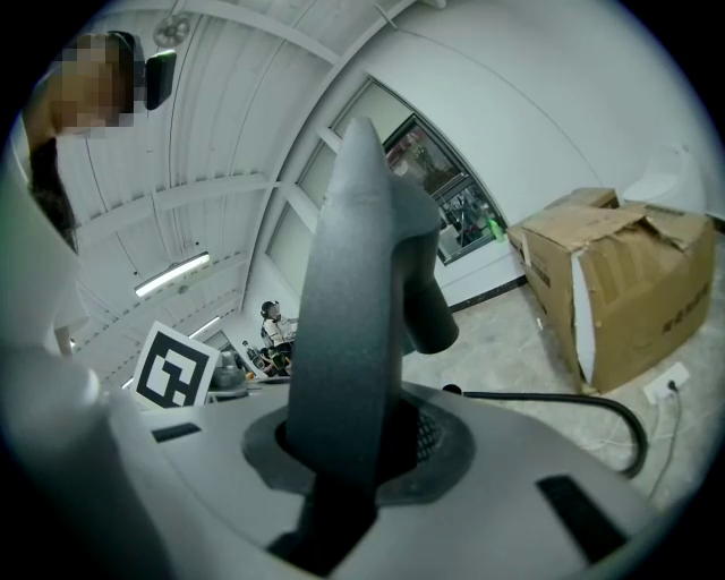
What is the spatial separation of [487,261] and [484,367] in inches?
36.43

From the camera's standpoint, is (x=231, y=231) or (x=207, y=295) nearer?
(x=231, y=231)

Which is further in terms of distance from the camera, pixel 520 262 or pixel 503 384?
pixel 520 262

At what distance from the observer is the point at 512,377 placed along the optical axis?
70.4cm

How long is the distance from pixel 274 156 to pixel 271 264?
7.004 ft

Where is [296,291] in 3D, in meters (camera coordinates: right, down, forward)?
(-1.385, -0.001, 3.372)

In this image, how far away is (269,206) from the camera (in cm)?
247.9

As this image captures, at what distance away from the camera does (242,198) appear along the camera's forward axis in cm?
203.2

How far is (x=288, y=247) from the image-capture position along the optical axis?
2875mm

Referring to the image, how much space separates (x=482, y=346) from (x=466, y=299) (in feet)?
2.05

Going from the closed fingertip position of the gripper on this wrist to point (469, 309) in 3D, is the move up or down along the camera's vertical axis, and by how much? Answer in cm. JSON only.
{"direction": "down", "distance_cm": 12.9}

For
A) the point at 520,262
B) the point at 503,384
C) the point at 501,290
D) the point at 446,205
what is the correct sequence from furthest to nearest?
the point at 446,205
the point at 501,290
the point at 520,262
the point at 503,384

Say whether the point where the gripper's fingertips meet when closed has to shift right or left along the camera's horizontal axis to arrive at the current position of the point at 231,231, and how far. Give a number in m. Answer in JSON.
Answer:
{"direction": "left", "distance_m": 2.260}

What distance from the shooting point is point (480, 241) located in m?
1.51

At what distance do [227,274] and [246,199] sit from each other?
210.6cm

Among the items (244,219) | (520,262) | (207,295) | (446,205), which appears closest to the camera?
(520,262)

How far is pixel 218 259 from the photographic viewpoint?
2736 mm

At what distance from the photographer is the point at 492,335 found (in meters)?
1.08

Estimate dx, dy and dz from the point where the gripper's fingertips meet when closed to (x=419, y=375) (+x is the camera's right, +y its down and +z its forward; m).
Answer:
(0.464, 0.631, 1.170)

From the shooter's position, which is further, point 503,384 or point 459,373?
point 459,373

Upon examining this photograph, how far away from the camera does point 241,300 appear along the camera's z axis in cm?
437.0

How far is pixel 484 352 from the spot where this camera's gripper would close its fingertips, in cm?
128.8

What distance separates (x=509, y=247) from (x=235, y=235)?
12.670ft

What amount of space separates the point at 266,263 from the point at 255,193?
150.1 centimetres

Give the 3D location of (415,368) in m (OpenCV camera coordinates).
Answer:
(0.450, 0.673, 1.386)

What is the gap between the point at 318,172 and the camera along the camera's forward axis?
1930 mm

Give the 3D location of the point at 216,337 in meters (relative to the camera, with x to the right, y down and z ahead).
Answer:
(-4.046, 1.249, 3.780)
